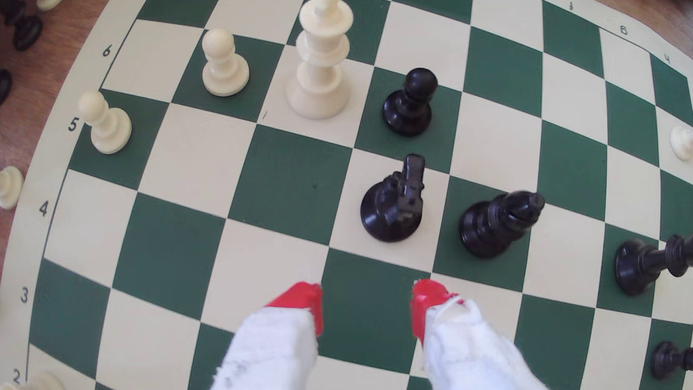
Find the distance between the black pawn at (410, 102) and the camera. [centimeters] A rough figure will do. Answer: The black pawn at (410, 102) sits about 17 centimeters away.
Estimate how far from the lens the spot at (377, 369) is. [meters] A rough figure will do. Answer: About 0.15 meters from the camera.
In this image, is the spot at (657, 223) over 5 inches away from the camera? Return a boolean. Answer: true
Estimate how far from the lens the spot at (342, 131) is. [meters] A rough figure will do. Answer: It's about 0.18 meters away.
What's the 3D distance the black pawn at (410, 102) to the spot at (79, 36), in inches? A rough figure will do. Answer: Straight line: 6 inches.
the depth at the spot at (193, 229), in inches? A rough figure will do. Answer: 6 inches, roughly.
